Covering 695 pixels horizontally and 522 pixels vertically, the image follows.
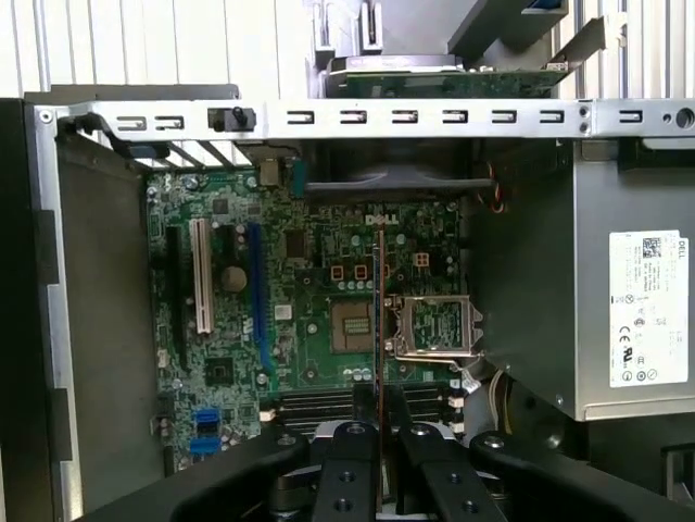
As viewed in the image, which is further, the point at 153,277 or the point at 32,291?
the point at 153,277

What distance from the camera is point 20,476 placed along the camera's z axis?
178mm

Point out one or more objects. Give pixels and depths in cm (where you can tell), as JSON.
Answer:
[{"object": "ram", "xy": [377, 326]}, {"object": "socket", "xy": [434, 326], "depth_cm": 35.2}, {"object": "board", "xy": [315, 261], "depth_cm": 34.1}]

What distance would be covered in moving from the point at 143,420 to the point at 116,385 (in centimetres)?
5.0

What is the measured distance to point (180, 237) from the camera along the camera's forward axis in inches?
13.00

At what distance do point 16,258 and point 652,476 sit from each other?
39.7 cm

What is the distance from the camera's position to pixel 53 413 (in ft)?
0.598

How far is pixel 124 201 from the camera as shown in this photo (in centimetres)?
30.2

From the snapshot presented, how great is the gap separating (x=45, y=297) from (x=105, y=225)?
10.7 cm

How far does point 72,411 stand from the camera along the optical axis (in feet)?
0.613

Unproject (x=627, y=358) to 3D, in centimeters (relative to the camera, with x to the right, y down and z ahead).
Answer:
(14.1, 4.6, 21.4)

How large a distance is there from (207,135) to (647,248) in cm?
21.5

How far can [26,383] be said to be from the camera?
0.580 ft

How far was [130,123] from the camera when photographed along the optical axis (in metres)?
0.173

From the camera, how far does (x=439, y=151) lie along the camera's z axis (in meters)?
0.203

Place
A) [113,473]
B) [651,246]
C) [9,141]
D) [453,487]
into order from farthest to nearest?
[113,473] → [651,246] → [9,141] → [453,487]

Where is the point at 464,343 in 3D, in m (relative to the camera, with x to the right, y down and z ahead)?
(0.089, 0.059, 0.332)

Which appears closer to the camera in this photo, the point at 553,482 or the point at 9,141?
the point at 553,482
